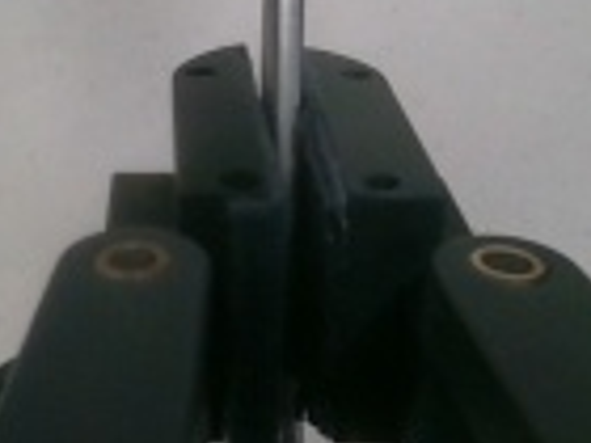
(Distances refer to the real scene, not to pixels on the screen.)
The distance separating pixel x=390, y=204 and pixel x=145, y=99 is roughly 3 inches.
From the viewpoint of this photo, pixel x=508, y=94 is 6 inches away.
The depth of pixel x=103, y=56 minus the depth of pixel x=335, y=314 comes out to 2 inches.
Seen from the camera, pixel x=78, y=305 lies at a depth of 3 inches.
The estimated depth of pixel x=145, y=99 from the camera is 6 inches.
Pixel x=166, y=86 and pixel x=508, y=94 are 2 inches apart.
